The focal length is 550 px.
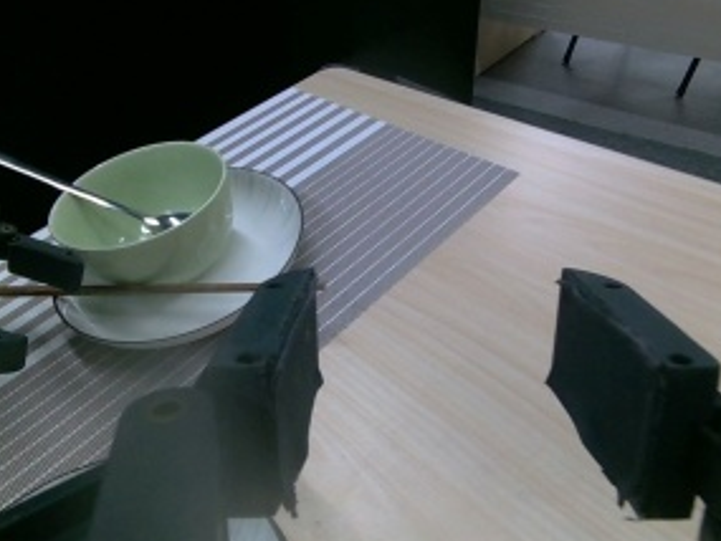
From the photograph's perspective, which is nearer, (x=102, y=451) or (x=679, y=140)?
(x=102, y=451)

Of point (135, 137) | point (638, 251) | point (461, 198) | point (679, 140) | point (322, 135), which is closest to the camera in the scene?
point (638, 251)

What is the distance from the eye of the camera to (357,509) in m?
0.273

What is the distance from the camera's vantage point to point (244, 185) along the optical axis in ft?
1.495

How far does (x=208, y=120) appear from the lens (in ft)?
5.038

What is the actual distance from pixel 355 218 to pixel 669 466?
373 millimetres

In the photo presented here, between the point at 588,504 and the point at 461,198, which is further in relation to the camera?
the point at 461,198

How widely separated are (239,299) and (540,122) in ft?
4.929

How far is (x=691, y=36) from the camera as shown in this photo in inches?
51.72

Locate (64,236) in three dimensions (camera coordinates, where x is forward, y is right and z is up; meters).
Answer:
(0.372, -0.195, 0.023)

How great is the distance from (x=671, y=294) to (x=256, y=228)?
11.69 inches

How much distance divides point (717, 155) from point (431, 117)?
127.0 centimetres

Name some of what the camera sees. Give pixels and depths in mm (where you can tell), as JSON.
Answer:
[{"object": "green bowl", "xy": [163, 190], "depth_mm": 423}, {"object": "brown chopstick", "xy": [158, 286], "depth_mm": 365}, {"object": "metal spoon", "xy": [44, 170]}]

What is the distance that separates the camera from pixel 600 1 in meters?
1.424

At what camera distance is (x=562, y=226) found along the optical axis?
0.392 metres

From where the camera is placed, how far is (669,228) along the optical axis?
0.373m

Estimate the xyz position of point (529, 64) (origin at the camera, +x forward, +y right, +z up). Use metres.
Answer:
(1.936, 0.607, 0.737)

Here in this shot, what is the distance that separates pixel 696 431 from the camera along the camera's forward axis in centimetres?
7.2
